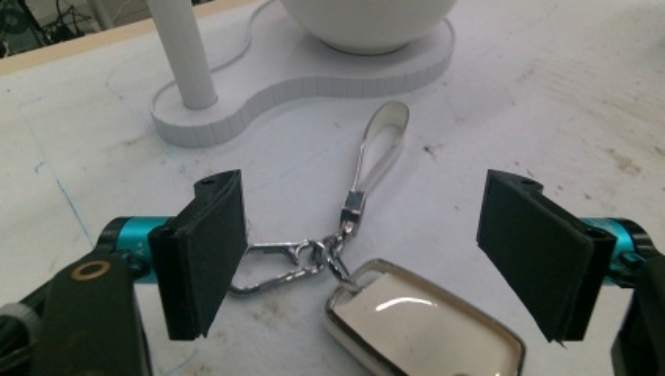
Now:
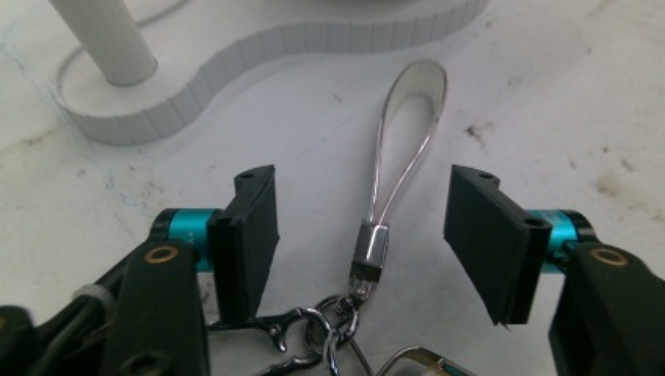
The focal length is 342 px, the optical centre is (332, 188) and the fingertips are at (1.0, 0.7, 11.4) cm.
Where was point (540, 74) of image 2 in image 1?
[477, 116]
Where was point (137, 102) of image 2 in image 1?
[206, 118]
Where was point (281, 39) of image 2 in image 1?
[300, 87]
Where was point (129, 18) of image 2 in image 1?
[207, 65]
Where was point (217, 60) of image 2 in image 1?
[257, 97]
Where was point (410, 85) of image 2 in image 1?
[386, 118]
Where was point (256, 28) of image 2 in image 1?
[284, 78]
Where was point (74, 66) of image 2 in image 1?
[163, 95]
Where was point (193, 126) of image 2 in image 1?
[238, 137]
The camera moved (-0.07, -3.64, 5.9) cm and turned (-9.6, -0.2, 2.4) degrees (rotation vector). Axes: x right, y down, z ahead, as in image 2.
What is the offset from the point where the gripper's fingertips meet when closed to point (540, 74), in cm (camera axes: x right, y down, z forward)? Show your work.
In image 1: (477, 116)
Lens distortion: small
Without the rotation = (477, 116) rotated by (9.6, 0.2, -2.4) degrees = (482, 47)
Disparity in x = 482 - 540 = -58 px
Pixels from centre = 482 - 332 = 150 px
Depth = (focal length * move right - pixels from centre * move ahead) / disparity = (342 * (-0.07) - 150 * 5.9) / (-58) = (-23.94 - 885) / (-58) = -908.94 / (-58) = 15.7 cm
Right of the camera = (x - centre x) * depth / focal length = (540 - 332) * 15.7 / 342 = 9.5 cm
Down from the camera = (y - centre y) * depth / focal length = (74 - 188) * 15.7 / 342 = -5.2 cm
From the fingertips = (right, down, depth) - fingertips = (9.5, -5.2, 15.7) - (1.0, 0.7, 11.4) = (8.5, -5.9, 4.3) cm
Between the fingers? no
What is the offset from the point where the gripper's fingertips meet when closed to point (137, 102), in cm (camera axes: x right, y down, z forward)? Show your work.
In image 1: (206, 118)
Lens distortion: small
Without the rotation = (206, 118) rotated by (9.6, 0.2, -2.4) degrees = (197, 61)
Disparity in x = 197 - 137 = 60 px
Pixels from centre = 197 - 332 = -135 px
Depth = (focal length * move right - pixels from centre * move ahead) / disparity = (342 * (-0.07) - (-135) * 5.9) / 60 = (-23.94 - (-796.5)) / 60 = 772.56 / 60 = 12.9 cm
Right of the camera ~ -7.5 cm
Down from the camera ~ -3.3 cm
From the fingertips = (right, down, depth) - fingertips = (-7.5, -3.3, 12.9) - (1.0, 0.7, 11.4) = (-8.5, -4.0, 1.5) cm
Between the fingers? no
